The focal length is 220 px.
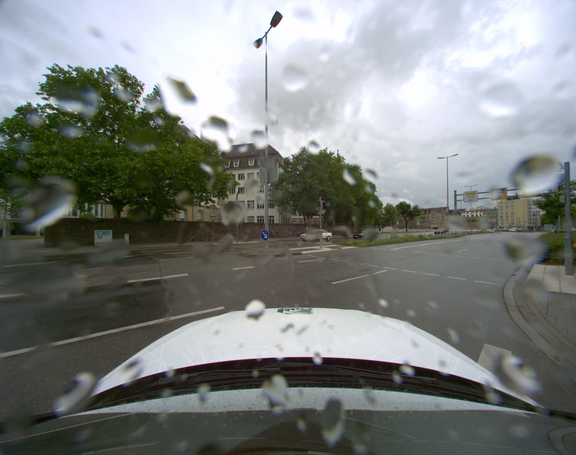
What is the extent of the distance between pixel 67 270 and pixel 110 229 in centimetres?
1545

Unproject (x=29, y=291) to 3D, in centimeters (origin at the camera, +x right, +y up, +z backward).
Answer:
(-580, -143, -475)

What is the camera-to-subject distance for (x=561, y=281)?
5.85 metres

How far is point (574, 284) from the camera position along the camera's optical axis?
5505 millimetres

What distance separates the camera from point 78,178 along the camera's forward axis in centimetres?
1438

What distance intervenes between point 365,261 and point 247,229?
22.8m

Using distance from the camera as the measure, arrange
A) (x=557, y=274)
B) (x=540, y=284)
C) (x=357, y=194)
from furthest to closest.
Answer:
(x=357, y=194)
(x=557, y=274)
(x=540, y=284)

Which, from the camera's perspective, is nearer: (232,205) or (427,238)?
(427,238)

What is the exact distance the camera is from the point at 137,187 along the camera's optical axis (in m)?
16.2

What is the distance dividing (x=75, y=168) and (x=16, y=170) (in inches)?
242

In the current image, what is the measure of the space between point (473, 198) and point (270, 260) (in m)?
39.7

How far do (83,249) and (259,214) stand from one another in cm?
3345

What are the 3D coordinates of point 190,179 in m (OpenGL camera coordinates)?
(-9.28, 4.23, -19.73)

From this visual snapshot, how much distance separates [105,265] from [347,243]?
46.1ft

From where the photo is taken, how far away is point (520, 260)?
32.4 ft

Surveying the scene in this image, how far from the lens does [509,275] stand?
6.74 metres

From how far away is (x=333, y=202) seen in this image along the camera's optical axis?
3824 centimetres

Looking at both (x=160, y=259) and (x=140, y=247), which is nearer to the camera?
(x=160, y=259)

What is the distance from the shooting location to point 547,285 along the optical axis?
5494 millimetres

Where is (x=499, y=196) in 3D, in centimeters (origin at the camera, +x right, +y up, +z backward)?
(3125, 449, -3243)

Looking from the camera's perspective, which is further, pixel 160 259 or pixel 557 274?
pixel 160 259

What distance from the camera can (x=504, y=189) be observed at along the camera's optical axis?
105ft

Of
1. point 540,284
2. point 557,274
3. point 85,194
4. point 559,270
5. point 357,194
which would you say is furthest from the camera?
point 357,194
